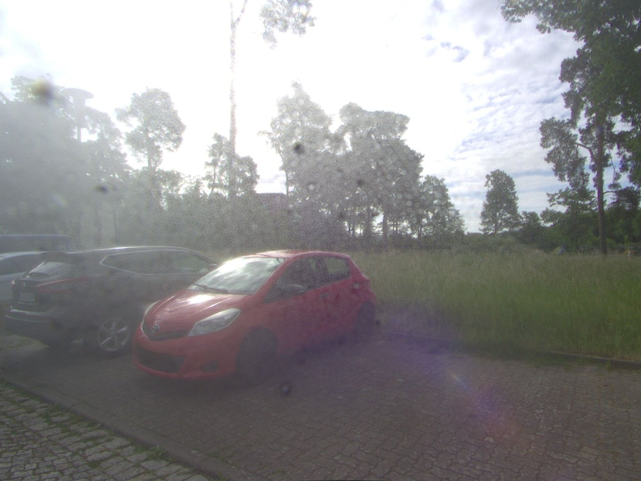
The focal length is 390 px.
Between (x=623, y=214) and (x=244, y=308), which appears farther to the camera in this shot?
(x=623, y=214)

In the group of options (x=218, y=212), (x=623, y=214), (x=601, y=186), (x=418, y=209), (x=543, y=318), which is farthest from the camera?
(x=218, y=212)

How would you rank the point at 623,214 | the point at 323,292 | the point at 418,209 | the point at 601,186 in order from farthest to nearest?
the point at 418,209 > the point at 601,186 > the point at 623,214 > the point at 323,292

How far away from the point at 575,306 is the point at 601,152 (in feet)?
126

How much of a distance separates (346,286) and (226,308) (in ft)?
7.20

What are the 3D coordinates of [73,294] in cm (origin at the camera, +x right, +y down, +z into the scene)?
(-335, 71, 554)

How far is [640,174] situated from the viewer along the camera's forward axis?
78.6ft

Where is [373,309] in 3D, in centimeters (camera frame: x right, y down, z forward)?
(94, 116, 684)

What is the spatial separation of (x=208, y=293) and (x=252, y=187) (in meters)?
65.8

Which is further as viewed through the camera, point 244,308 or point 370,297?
point 370,297

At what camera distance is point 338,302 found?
5863mm

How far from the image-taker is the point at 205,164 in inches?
2903

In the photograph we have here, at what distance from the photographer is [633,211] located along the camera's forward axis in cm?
3357

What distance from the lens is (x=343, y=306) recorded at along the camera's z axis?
596 cm

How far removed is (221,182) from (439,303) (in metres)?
69.3

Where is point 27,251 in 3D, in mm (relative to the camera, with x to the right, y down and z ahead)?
(-7817, 280, 10999)

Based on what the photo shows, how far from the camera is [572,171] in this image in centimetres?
3939

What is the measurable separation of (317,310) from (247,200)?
69.1 m

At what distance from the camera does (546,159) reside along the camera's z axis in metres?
40.5

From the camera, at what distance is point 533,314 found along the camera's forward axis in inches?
244

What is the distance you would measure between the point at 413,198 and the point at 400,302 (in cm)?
4523

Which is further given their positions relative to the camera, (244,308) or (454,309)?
(454,309)

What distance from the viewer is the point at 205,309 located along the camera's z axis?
4462 millimetres
